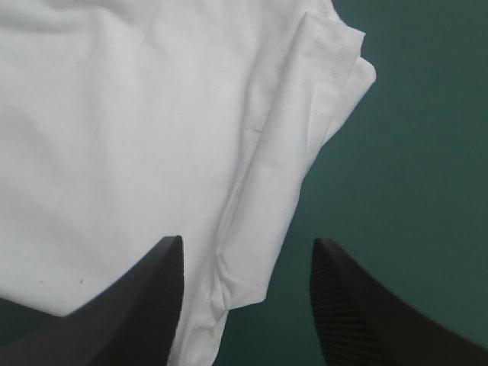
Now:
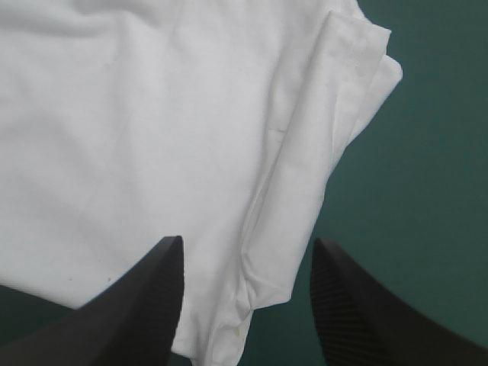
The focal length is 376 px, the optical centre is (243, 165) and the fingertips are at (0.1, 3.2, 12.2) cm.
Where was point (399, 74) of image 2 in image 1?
[373, 75]
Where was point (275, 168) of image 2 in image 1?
[251, 168]
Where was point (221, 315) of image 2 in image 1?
[196, 316]
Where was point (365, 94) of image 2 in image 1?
[340, 95]
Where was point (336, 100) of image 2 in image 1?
[311, 101]
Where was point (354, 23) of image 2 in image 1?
[329, 24]
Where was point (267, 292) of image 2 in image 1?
[242, 292]
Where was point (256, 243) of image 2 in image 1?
[231, 243]
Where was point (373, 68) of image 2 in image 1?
[347, 69]
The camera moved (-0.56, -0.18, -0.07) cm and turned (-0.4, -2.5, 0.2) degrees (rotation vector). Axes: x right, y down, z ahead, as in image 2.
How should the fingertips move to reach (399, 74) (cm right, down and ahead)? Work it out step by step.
Match in image 1: (373, 75)
Lens distortion: small
Without the rotation = (373, 75) rotated by (0.4, 2.5, -0.2) degrees = (392, 70)
Parallax in x = 392 - 399 = -7 px, too small to triangulate
Estimated depth ≈ 27.4 cm
Right of the camera = (x - centre x) × depth / focal length = (399 - 243) × 27.4 / 376 = 11.4 cm
Down from the camera = (y - centre y) × depth / focal length = (74 - 165) × 27.4 / 376 = -6.6 cm
Offset = (right, down, depth) - fingertips = (11.4, -6.6, 27.4) - (0.1, 3.2, 12.2) = (11.3, -9.8, 15.2) cm
Would closing now pinch that exact spot? no
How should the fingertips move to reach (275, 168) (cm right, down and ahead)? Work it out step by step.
Match in image 1: (251, 168)
Lens distortion: small
Without the rotation = (251, 168) rotated by (0.4, 2.5, -0.2) degrees = (267, 165)
Parallax in x = 267 - 275 = -8 px, too small to triangulate
Estimated depth ≈ 27.2 cm
Right of the camera = (x - centre x) × depth / focal length = (275 - 243) × 27.2 / 376 = 2.3 cm
Down from the camera = (y - centre y) × depth / focal length = (168 - 165) × 27.2 / 376 = 0.2 cm
Offset = (right, down, depth) - fingertips = (2.3, 0.2, 27.2) - (0.1, 3.2, 12.2) = (2.2, -3.0, 15.0) cm
Would closing now pinch that exact spot? no
